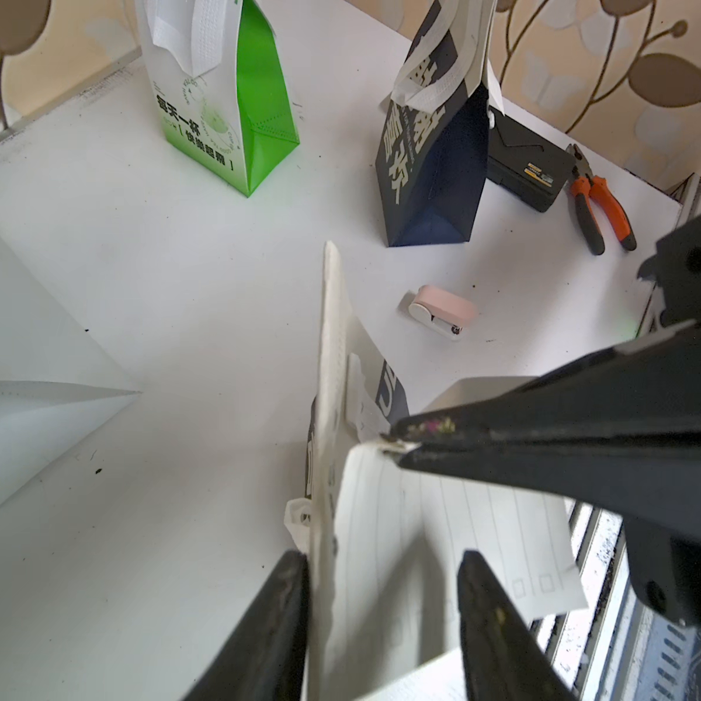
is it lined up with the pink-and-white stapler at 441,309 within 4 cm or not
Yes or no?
no
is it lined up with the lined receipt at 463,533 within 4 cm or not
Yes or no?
yes
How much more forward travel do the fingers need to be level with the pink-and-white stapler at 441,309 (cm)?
29.9 cm
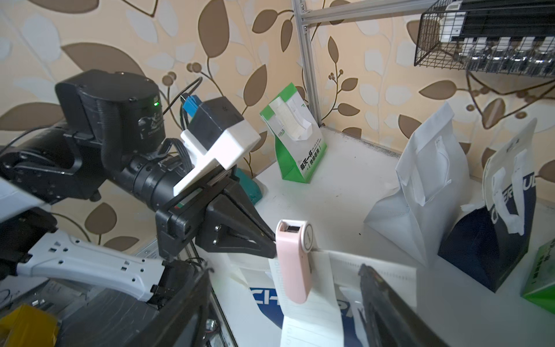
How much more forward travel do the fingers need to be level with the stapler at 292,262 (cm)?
6.4 cm
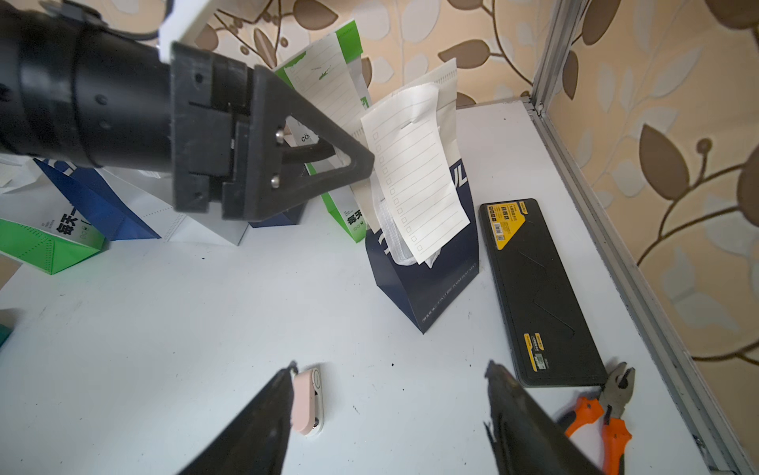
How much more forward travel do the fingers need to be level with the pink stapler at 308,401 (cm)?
13.5 cm
